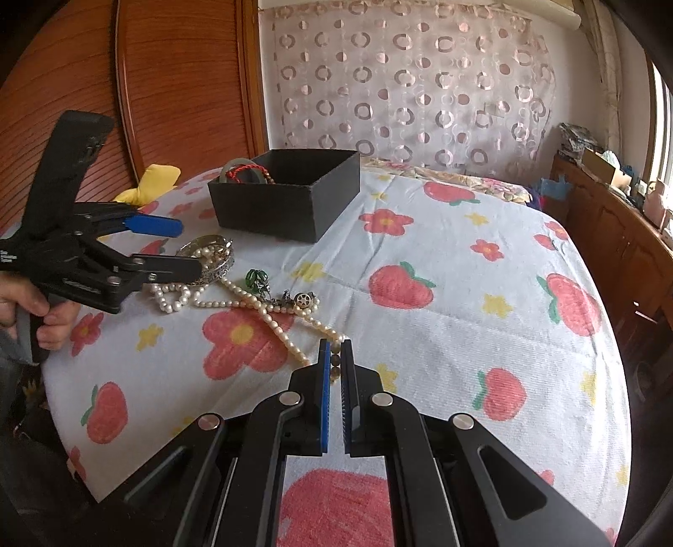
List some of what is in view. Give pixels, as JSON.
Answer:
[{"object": "thin pearl necklace", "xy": [274, 322]}, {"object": "wooden cabinet", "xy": [609, 227]}]

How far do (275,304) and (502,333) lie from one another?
159 mm

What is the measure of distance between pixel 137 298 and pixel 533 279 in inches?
14.42

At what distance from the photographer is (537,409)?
104 millimetres

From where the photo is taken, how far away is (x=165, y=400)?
0.121m

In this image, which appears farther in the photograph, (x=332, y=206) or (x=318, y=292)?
(x=332, y=206)

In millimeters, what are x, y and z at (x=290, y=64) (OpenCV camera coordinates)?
(-379, -1852, 1575)

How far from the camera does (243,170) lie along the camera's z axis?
278 millimetres

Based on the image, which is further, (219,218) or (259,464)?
(219,218)

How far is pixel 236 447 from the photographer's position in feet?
0.209

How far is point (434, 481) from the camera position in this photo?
44 mm

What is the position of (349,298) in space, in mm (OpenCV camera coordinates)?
(10, 11, 181)

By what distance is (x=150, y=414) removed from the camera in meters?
0.113

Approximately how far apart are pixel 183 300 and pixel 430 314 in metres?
0.186

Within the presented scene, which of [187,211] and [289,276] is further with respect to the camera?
[187,211]

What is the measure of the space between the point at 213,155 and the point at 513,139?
2.022 metres

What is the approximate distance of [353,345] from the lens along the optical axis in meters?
0.152

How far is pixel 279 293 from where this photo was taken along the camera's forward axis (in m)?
0.189
